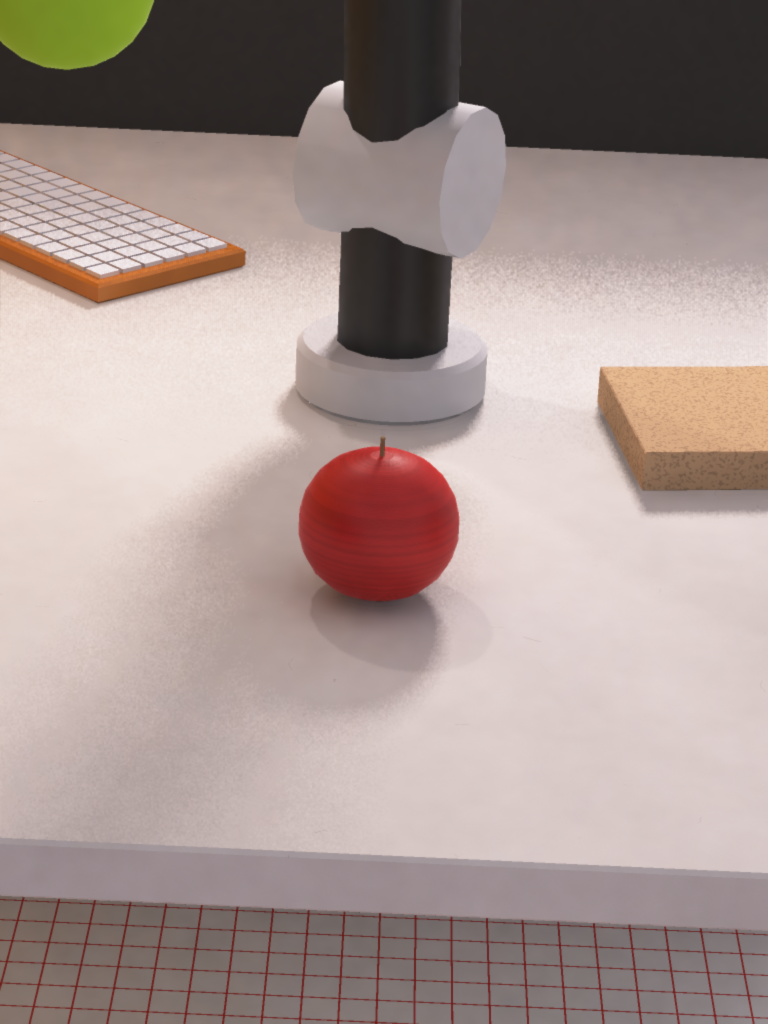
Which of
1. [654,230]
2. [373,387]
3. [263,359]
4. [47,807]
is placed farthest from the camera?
[654,230]

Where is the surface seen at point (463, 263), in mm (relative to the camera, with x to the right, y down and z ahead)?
(57, -178, 1882)

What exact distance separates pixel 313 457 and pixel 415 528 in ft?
0.73

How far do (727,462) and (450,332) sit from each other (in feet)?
0.72

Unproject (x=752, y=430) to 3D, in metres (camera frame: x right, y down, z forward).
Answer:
(0.218, -0.048, 1.555)

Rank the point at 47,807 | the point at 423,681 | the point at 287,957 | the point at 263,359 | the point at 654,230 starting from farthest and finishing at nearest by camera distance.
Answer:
the point at 287,957 > the point at 654,230 > the point at 263,359 > the point at 423,681 > the point at 47,807

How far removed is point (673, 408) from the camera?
5.187 ft

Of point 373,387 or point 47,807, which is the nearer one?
point 47,807

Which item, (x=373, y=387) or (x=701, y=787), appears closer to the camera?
(x=701, y=787)

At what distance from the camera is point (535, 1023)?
227.6 centimetres

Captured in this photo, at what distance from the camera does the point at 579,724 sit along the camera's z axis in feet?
4.17

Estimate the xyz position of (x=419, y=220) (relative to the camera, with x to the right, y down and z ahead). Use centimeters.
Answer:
(2.1, -17.2, 154.9)

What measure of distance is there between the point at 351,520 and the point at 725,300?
578 mm

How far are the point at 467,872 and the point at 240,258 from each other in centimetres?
78.3

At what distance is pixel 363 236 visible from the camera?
62.26 inches

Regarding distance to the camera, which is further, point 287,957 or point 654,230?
point 287,957

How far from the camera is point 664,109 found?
213.8 centimetres

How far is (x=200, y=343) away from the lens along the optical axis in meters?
1.71

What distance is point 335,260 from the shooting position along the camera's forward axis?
1876 millimetres

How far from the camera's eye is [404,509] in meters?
1.34

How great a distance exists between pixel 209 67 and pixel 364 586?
88.4 cm

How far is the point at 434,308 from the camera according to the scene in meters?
1.60

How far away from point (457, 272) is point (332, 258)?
9.1 cm
